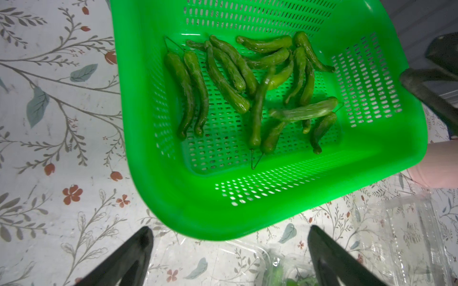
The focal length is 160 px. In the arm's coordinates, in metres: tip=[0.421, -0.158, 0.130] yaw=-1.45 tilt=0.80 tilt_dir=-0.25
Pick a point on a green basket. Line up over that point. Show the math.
Green basket: at (215, 200)
Where the gripper would land: (221, 228)
Offset right in the image ≈ 0.004 m
Offset up in the image ≈ 0.016 m
Image right, in the arm's axes = (cos(yaw), sin(yaw)) = (cos(-1.45), sin(-1.45)) = (0.121, -0.993)
Image up, in the arm's axes = (-sin(yaw), cos(yaw)) = (0.993, 0.121)
Move = offset right × image right + offset up × image up = 0.004 × (0.121, -0.993) + 0.016 × (0.993, 0.121) = (0.016, -0.002) m
Target = tip + move = (0.421, -0.158) + (0.016, -0.002) = (0.437, -0.160) m
Distance to move = √(0.016² + (-0.002)²) = 0.016 m
Lined up already (within 0.02 m)? 0.016 < 0.02, so yes
